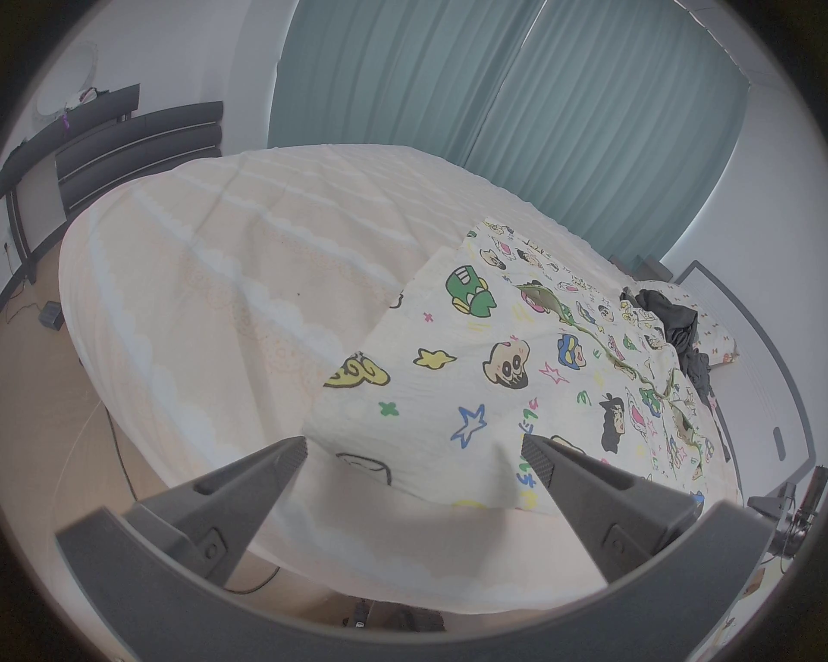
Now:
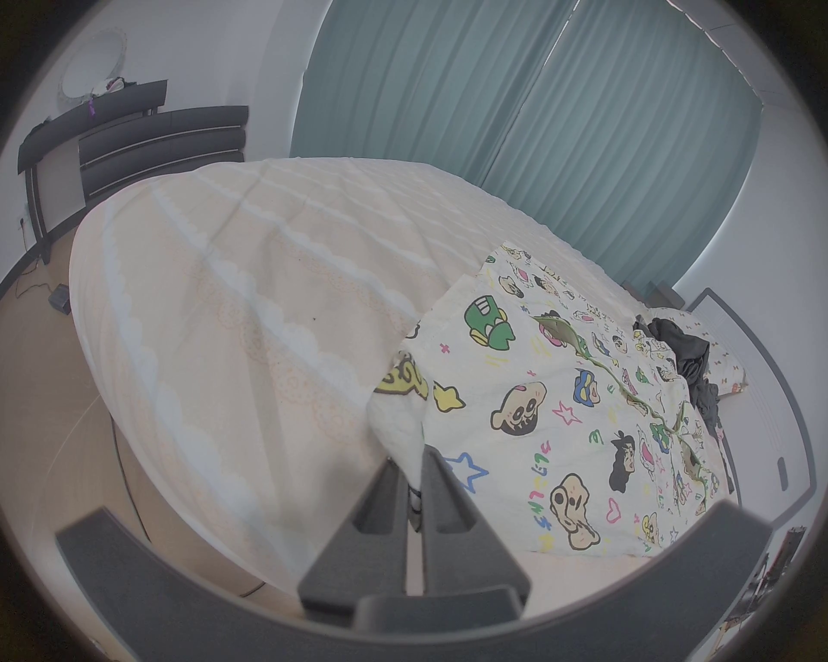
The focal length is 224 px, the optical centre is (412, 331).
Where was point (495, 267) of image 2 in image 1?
[476, 241]
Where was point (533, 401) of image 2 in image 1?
[518, 358]
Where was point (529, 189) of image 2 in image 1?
[512, 168]
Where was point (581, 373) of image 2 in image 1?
[564, 336]
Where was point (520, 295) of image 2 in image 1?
[502, 267]
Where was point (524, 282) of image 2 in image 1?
[507, 255]
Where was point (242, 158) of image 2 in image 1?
[219, 153]
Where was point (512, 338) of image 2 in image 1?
[494, 305]
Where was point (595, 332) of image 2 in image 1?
[580, 301]
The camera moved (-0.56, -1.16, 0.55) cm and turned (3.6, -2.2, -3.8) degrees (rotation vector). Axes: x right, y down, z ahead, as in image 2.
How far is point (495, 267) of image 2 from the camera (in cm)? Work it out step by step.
Same point in image 1: (476, 241)
Lens distortion: small
With the camera's turn undone = (476, 241) rotated by (-3.6, 2.2, 3.8) degrees = (489, 261)
Disparity in x = 489 - 495 = -6 px, too small to triangulate
Depth by eye ≈ 28.0 cm
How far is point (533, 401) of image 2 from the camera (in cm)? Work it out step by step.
Same point in image 1: (518, 358)
Lens distortion: too large to triangulate
Depth by eye ≈ 13.7 cm
